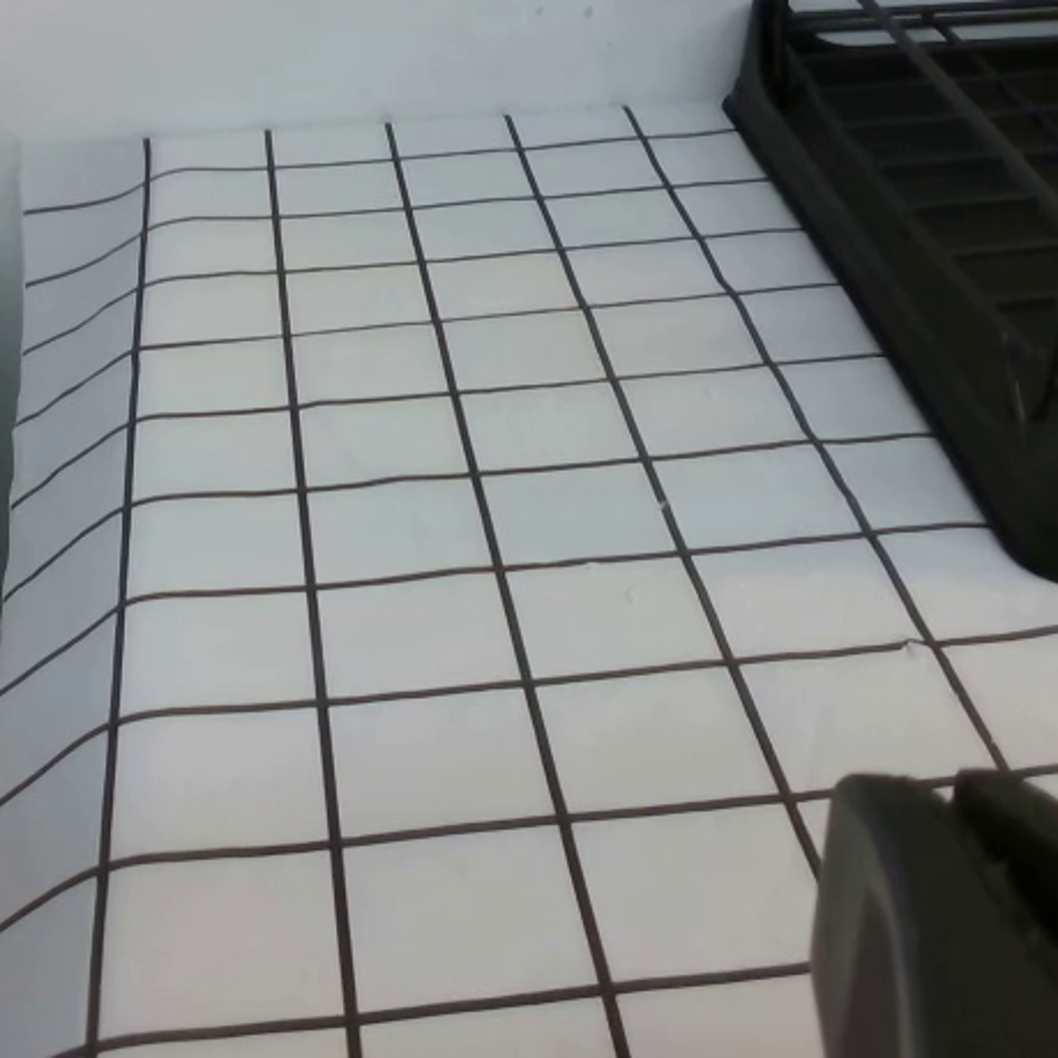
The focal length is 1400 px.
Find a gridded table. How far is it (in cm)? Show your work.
Position in the image: (397, 595)
Opposite edges: (8, 584), (1036, 579)
Span in the image = √((1036 - 8)² + (584 - 579)²) = 1028 px
Actual span ≈ 29.4 cm
Depth = focal length · actual span / span in the image = 1400 · 29.4 / 1028 = 40.0 cm
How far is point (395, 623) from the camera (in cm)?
38.6
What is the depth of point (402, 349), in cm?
47.9
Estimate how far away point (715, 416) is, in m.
0.452
